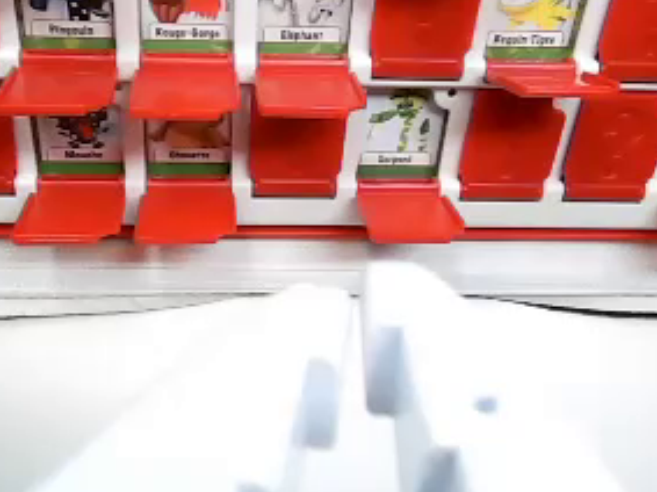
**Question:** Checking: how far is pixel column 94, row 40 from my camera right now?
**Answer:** Roughly 8.5 inches from the viewpoint.

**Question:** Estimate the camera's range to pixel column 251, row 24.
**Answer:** Approximately 8.4 inches.

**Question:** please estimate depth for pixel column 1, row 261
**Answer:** It's about 9.7 inches away.

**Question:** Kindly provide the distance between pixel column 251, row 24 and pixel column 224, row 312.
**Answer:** It comes to 3.8 inches.

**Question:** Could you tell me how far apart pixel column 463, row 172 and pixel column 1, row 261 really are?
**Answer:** Around 5.7 inches.

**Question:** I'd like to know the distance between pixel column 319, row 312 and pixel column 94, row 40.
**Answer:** 6.0 inches

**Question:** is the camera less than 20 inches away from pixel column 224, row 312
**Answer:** Yep

